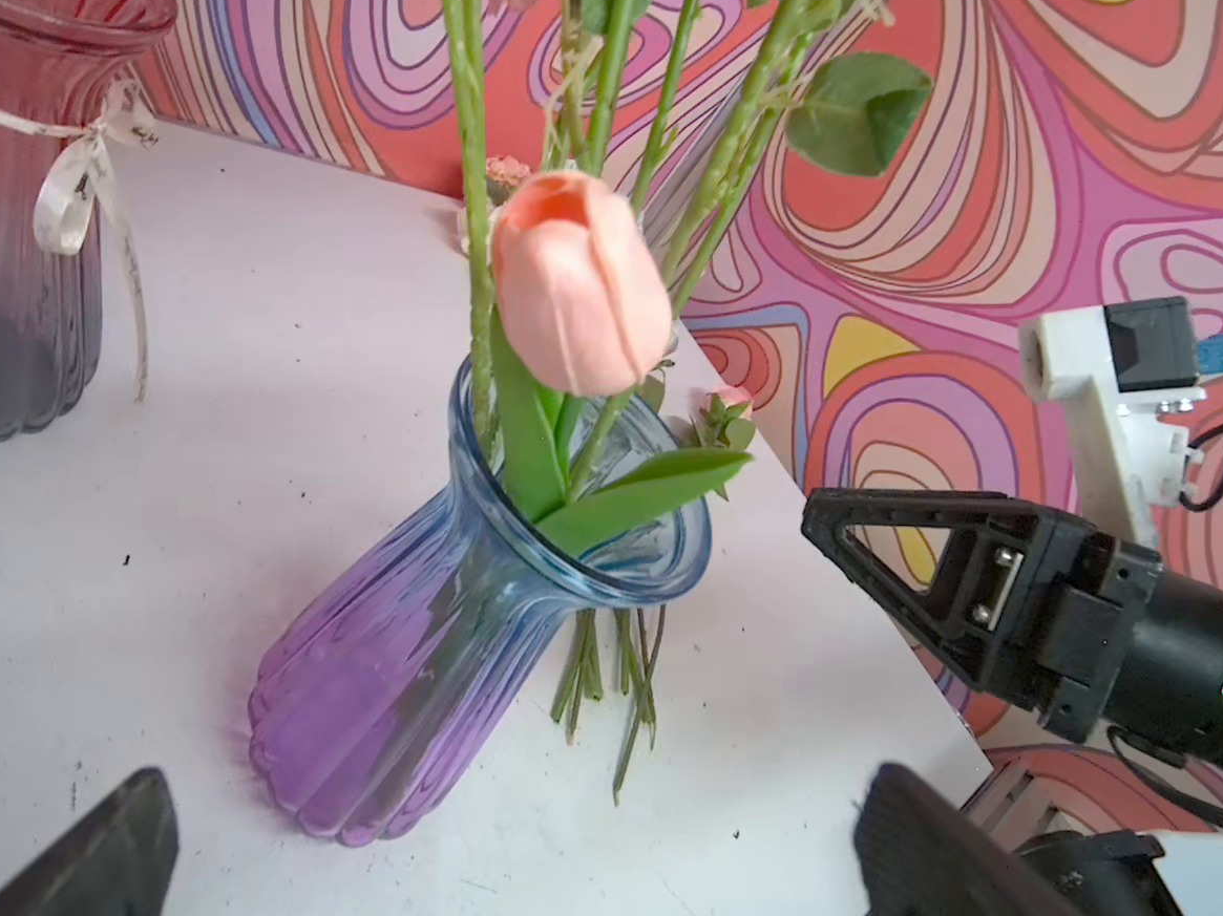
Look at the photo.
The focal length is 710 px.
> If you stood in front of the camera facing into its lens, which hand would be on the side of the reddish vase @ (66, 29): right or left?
right
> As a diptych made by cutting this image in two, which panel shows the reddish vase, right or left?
left
